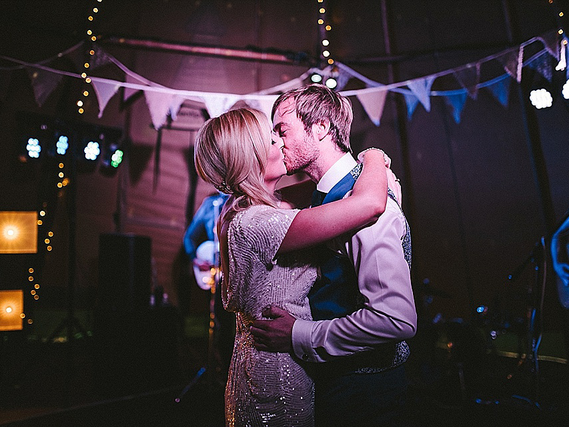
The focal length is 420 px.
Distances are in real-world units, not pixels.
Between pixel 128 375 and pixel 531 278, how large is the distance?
4.29 metres

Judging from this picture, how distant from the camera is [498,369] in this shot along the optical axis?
4.46 meters

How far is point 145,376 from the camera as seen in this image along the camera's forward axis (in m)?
3.90

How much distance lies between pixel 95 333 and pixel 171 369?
78 centimetres

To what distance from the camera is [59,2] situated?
17.8 ft

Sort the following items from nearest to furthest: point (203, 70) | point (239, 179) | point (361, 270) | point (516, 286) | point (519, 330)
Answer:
point (361, 270) → point (239, 179) → point (519, 330) → point (516, 286) → point (203, 70)

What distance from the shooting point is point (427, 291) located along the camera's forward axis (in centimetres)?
420

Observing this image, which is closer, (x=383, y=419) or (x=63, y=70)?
(x=383, y=419)

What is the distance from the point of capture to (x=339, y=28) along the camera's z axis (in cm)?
604

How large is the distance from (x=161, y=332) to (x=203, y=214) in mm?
1707

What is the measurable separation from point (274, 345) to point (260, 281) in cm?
19

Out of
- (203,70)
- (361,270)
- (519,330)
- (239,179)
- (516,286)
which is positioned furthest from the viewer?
(203,70)

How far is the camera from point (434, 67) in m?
5.57

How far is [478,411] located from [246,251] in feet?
9.98

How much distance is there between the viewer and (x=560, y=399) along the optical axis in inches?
136

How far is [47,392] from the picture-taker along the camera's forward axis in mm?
3860

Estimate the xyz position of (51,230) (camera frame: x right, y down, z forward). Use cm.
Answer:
(-285, 21, 528)

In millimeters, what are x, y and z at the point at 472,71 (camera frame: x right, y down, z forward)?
(2039, -1535, 4537)

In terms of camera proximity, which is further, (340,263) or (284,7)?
(284,7)

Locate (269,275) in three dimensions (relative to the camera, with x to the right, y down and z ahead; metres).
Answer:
(-0.05, 0.19, 1.29)

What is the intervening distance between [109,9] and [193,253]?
338 centimetres

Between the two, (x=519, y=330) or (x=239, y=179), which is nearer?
(x=239, y=179)

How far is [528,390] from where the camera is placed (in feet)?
11.6
